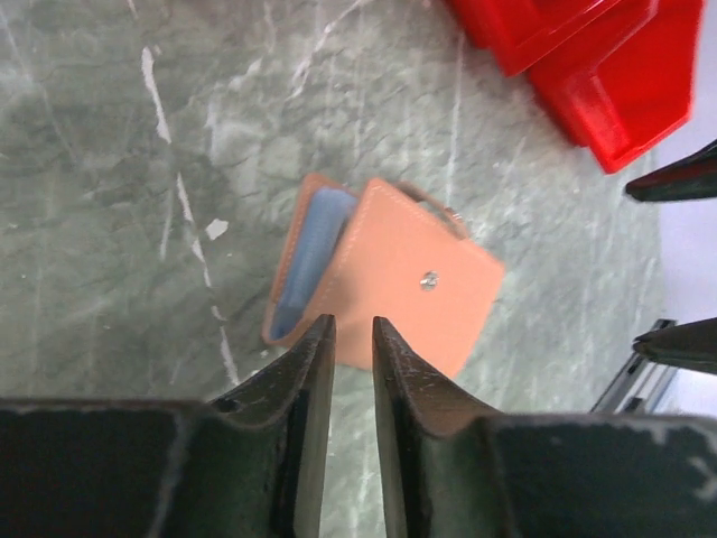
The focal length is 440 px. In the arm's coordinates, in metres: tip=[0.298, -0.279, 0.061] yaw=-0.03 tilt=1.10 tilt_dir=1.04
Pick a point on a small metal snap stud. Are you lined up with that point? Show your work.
Small metal snap stud: at (429, 280)
Going straight down, the gripper lands at: (292, 319)
Error right in the picture: about 0.051 m
Error up in the picture: about 0.017 m
Picture right, in the arm's axes = (cos(yaw), sin(yaw)) = (cos(-0.03), sin(-0.03)) = (1.000, -0.030)
Picture up, in the arm's axes = (-sin(yaw), cos(yaw)) = (0.030, 1.000)
Move = error right * picture right + error up * picture up = 0.051 * (1.000, -0.030) + 0.017 * (0.030, 1.000) = (0.052, 0.015) m
Target = tip + move = (0.298, -0.279) + (0.052, 0.015) = (0.350, -0.264) m
Length of the move = sqrt(0.052^2 + 0.015^2) = 0.054 m
Lined up (within 0.02 m)? 0.054 >= 0.02, so no
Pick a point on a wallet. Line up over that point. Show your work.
Wallet: at (372, 254)
Going straight down, the gripper lands at: (292, 319)
Error right in the picture: about 0.017 m
Error up in the picture: about 0.027 m
Picture right, in the arm's axes = (cos(yaw), sin(yaw)) = (cos(-0.03), sin(-0.03)) = (1.000, -0.030)
Picture up, in the arm's axes = (-sin(yaw), cos(yaw)) = (0.030, 1.000)
Move = error right * picture right + error up * picture up = 0.017 * (1.000, -0.030) + 0.027 * (0.030, 1.000) = (0.018, 0.026) m
Target = tip + move = (0.298, -0.279) + (0.018, 0.026) = (0.316, -0.253) m
Length of the move = sqrt(0.018^2 + 0.026^2) = 0.032 m
Lined up to begin with (within 0.02 m)? 0.032 >= 0.02, so no
